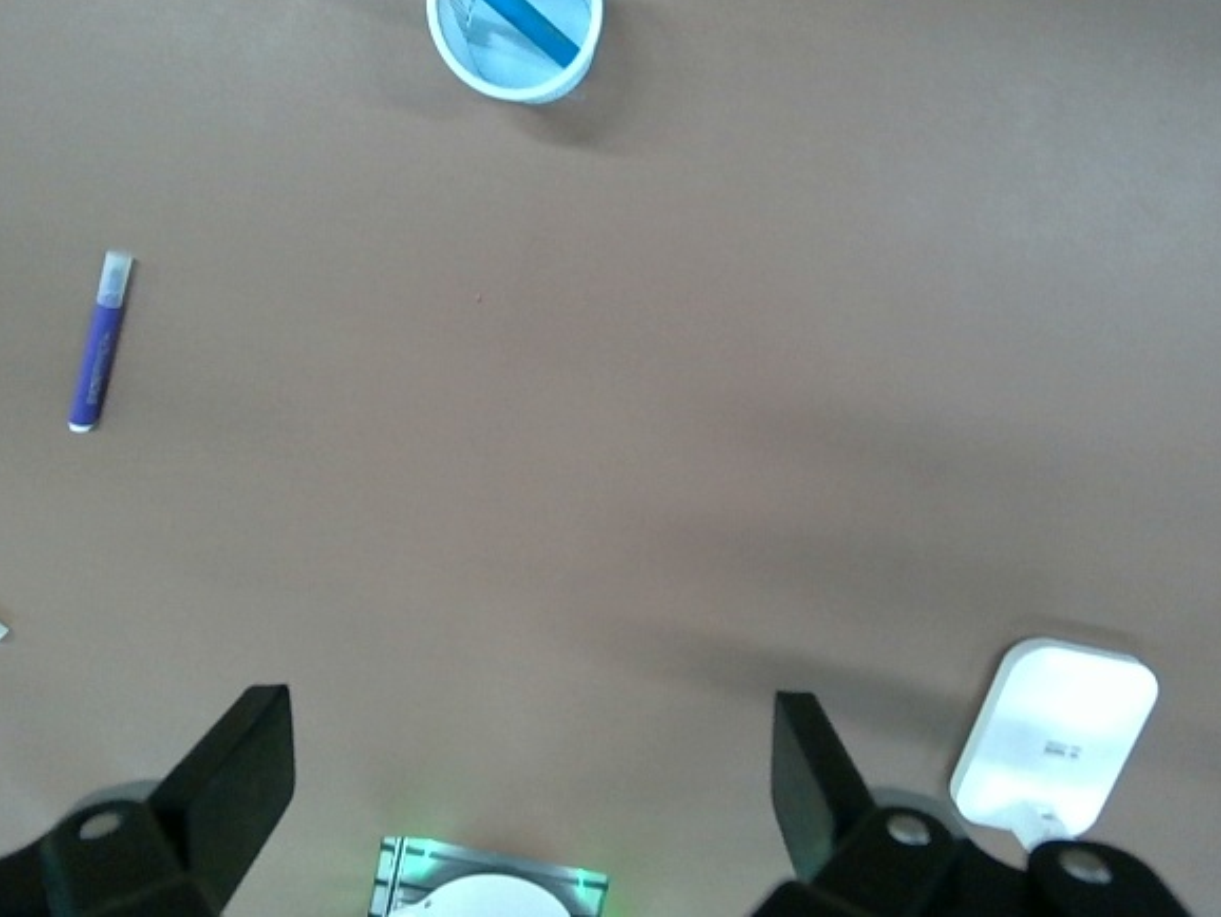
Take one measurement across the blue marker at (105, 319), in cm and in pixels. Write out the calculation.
Real size ≈ 13.0 cm
Endpoints: (81, 431), (121, 252)
Size in pixels = √((121 − 81)² + (431 − 252)²) = 183 px
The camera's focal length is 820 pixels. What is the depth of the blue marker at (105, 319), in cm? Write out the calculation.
Distance from the camera = focal length × real size ÷ size in pixels = 820 × 13.0 ÷ 183 = 58.3 cm
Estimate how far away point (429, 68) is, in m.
0.513
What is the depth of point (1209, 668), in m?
0.639
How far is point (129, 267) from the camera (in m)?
0.547
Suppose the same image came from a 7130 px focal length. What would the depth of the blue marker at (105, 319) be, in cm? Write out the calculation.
Distance from the camera = focal length × real size ÷ size in pixels = 7130 × 13.0 ÷ 183 = 506.5 cm
